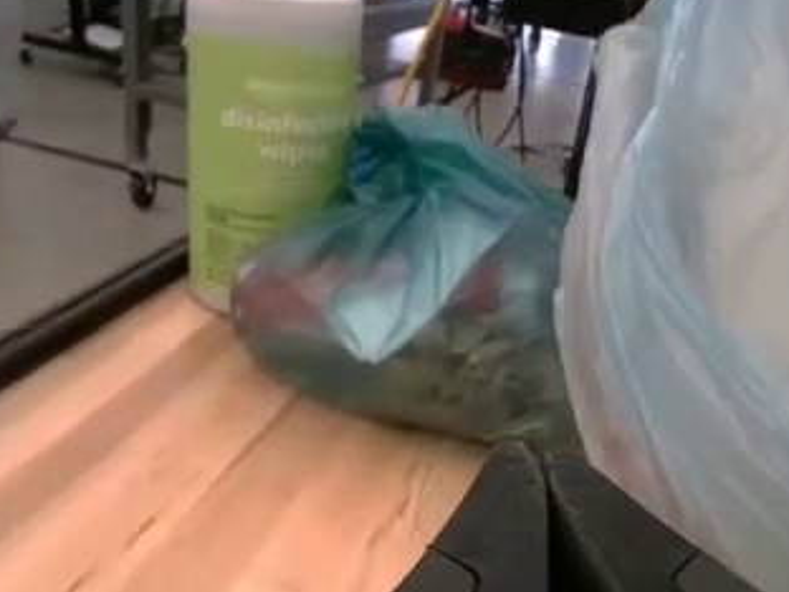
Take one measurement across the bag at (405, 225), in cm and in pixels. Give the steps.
True size ≈ 19.3 cm
Edges: (405, 112), (405, 423)
Size in the image = 423 − 112 = 311 px
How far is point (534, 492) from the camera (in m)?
0.09
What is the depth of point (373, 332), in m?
0.44
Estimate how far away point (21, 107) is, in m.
3.44
